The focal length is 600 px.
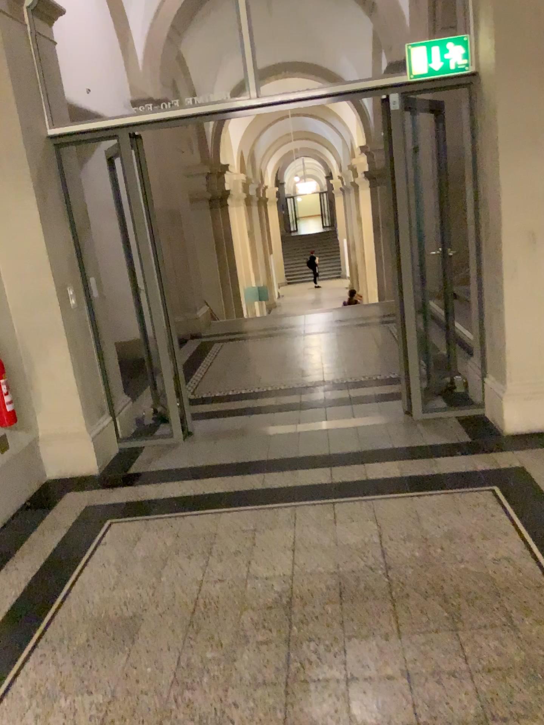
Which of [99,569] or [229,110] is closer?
[99,569]

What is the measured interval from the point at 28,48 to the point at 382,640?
146 inches

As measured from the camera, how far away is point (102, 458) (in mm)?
4156

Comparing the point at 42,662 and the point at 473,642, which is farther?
the point at 42,662

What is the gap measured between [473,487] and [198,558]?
1.45m

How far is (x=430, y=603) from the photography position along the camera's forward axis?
231 centimetres

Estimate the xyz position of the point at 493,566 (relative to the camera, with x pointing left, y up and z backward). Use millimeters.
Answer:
(-917, -875, -2486)

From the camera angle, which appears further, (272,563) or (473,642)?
(272,563)

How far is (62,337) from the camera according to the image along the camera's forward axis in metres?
3.81

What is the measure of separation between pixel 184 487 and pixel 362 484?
107cm

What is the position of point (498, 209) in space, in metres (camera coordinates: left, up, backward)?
(-1.31, 0.83, -3.46)

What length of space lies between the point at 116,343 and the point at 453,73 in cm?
297

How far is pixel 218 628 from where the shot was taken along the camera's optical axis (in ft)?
7.66

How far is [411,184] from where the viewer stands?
13.6 feet

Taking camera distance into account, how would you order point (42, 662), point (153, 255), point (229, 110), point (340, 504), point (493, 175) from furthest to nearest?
point (153, 255) → point (229, 110) → point (493, 175) → point (340, 504) → point (42, 662)

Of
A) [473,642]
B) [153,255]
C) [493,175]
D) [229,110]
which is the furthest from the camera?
[153,255]

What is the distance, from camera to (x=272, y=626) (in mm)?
2309

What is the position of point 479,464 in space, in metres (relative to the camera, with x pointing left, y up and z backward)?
(-1.17, -0.62, -3.39)

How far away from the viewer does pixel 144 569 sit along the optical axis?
110 inches

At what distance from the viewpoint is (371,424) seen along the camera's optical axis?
13.8ft

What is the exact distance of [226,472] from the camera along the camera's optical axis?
148 inches

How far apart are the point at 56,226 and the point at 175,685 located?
2784 millimetres

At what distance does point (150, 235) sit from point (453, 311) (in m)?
2.34
